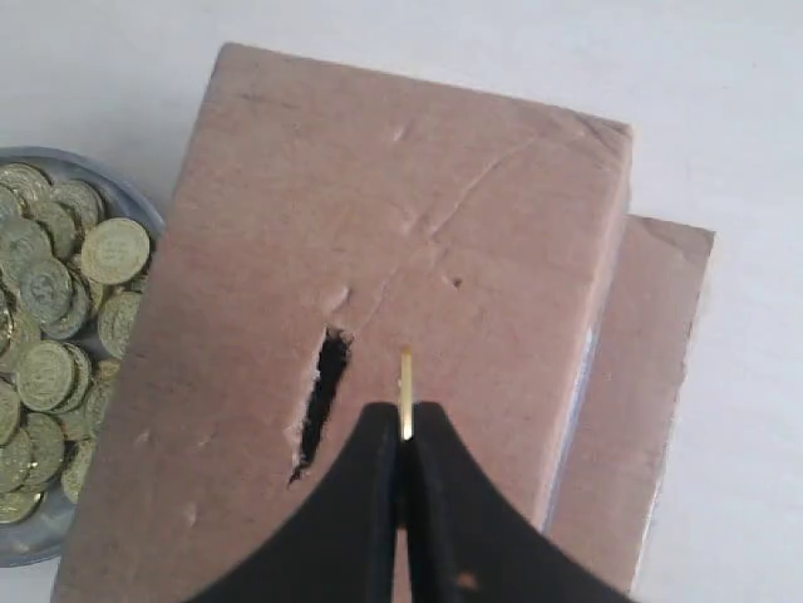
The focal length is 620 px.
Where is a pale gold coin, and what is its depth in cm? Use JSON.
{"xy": [116, 250], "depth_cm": 30.7}
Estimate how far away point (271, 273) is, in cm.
19.0
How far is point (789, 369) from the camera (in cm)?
26.2
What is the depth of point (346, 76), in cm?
19.4
